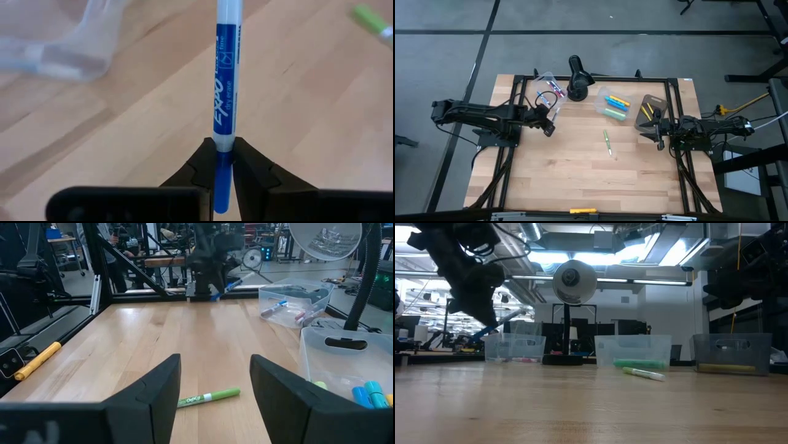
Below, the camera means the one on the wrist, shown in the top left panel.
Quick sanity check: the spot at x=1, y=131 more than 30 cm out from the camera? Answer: no
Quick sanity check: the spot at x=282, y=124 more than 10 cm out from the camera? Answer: yes
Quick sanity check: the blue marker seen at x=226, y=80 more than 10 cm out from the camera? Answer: no
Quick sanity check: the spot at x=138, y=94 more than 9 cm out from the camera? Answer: yes
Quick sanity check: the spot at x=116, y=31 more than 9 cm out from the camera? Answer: yes
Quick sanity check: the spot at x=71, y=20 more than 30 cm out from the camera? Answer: no
